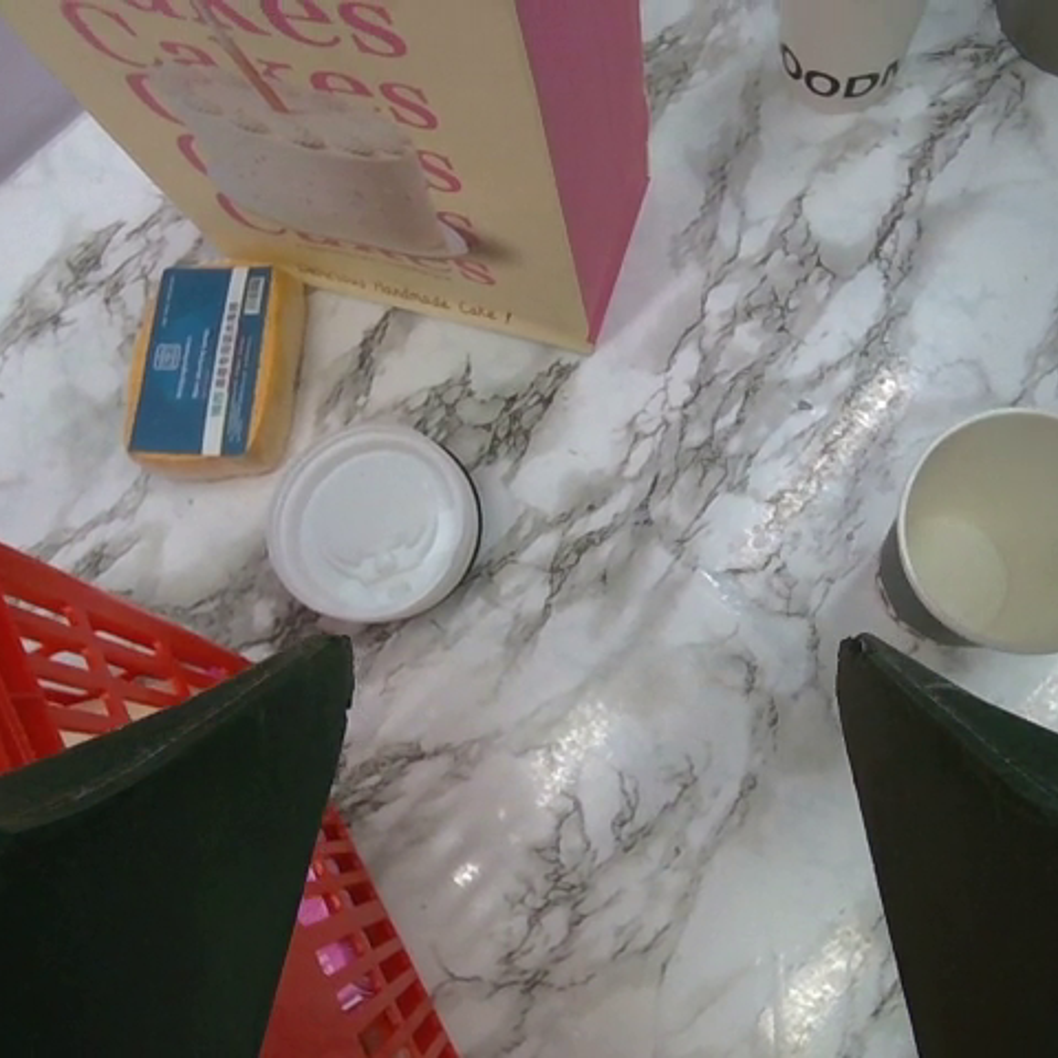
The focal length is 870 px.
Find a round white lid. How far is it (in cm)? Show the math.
Pixel: (373, 523)
Endpoints: (270, 523), (481, 523)
Size in pixels = 481 − 270 = 211 px
True size ≈ 9.6 cm
Depth = focal length × true size ÷ size in pixels = 870 × 9.6 ÷ 211 = 39.6 cm
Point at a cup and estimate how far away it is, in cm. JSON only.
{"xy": [1015, 530], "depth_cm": 36.9}
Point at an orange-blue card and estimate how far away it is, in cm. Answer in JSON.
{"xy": [214, 364], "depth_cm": 42.6}
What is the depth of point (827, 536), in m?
0.420
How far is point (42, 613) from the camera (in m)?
0.273
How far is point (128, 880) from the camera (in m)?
0.083
